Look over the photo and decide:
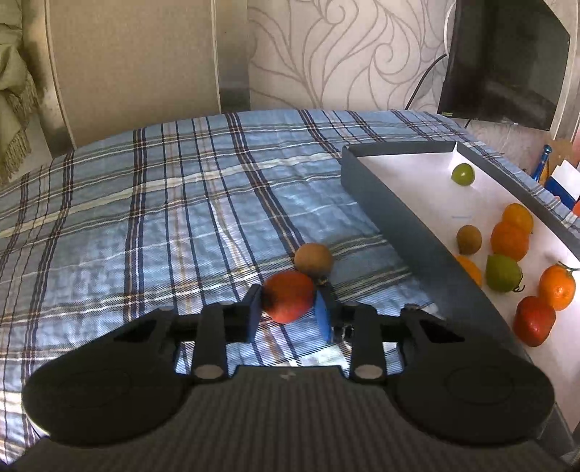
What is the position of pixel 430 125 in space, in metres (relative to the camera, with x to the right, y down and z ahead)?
(0.255, -0.185, 0.417)

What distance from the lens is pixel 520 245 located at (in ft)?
0.54

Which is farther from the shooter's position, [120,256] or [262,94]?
[262,94]

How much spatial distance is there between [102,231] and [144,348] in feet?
0.66

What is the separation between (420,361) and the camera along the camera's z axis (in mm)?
60

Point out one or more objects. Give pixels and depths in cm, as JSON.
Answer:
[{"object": "box", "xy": [398, 225], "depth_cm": 18.6}, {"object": "plaid cloth", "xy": [144, 217], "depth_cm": 22.5}, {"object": "brown fruit", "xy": [313, 260], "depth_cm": 17.2}]

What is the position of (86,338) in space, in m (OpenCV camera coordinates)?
(-0.138, 0.075, 0.134)

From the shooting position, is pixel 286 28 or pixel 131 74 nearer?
pixel 131 74

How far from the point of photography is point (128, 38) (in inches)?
11.41

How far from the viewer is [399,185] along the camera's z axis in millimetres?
258

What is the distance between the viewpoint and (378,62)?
0.50 m

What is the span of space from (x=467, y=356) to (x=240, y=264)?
158 millimetres

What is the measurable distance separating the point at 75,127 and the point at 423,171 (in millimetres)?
543

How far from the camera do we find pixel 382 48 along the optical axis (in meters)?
0.48

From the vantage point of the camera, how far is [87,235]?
0.676ft

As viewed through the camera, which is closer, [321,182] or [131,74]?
[321,182]

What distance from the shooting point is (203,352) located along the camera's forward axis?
2.69 inches

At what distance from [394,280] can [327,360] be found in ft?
0.25
